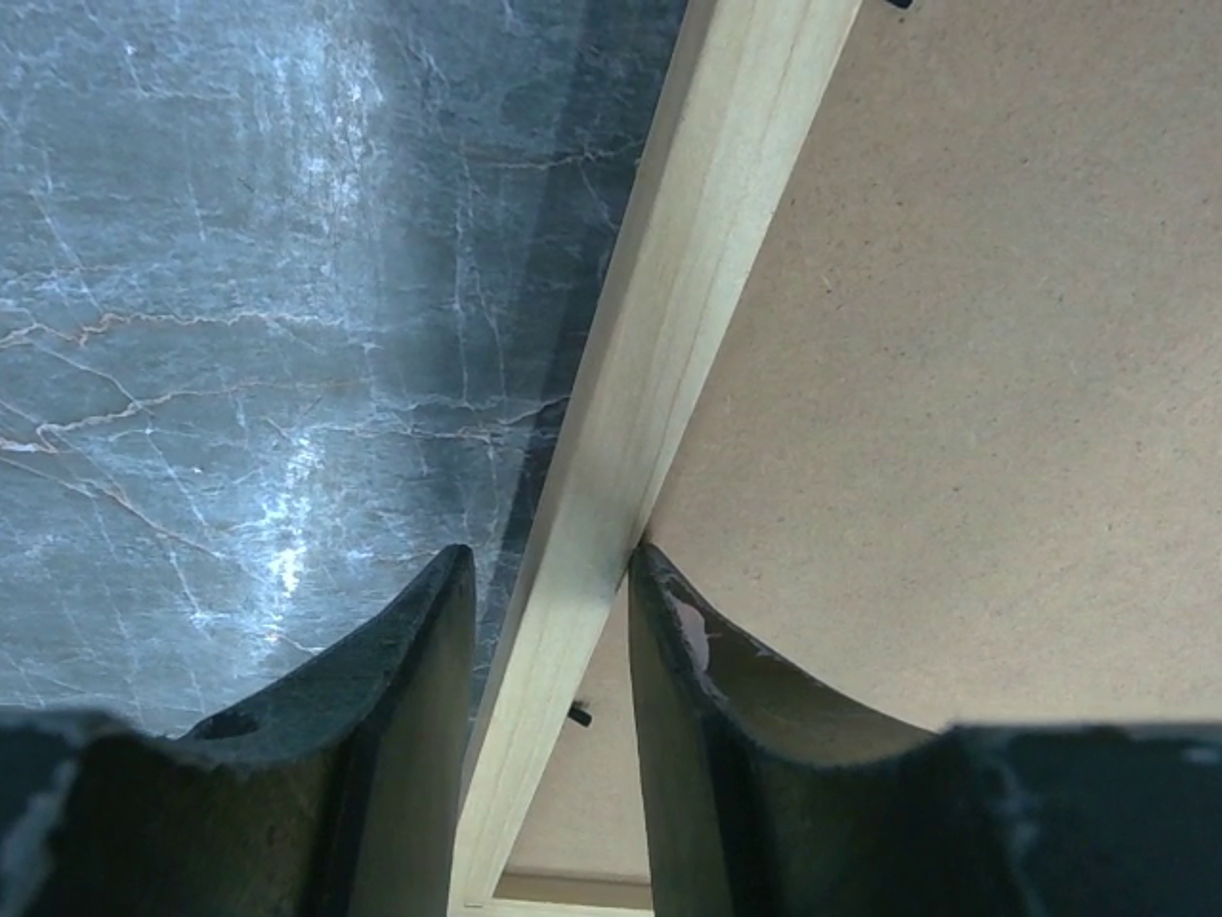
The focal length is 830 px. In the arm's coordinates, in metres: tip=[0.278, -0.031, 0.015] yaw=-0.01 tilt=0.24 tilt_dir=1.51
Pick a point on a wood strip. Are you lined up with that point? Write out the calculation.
Wood strip: pixel (757, 48)
Spot straight below the gripper: (548, 564)
Error right in the image ≈ 0.026 m
Error up in the image ≈ 0.084 m
Image right, in the arm's axes = (cos(yaw), sin(yaw)) = (cos(-0.01), sin(-0.01)) = (1.000, -0.010)
Image up, in the arm's axes = (-sin(yaw), cos(yaw)) = (0.010, 1.000)
Move = error right × image right + error up × image up = 0.026 × (1.000, -0.010) + 0.084 × (0.010, 1.000) = (0.027, 0.084) m
Goal = tip + move = (0.278, -0.031) + (0.027, 0.084) = (0.305, 0.053) m
Length of the move = √(0.027² + 0.084²) = 0.088 m
Lined up (within 0.02 m)? 0.088 ≥ 0.02, so no
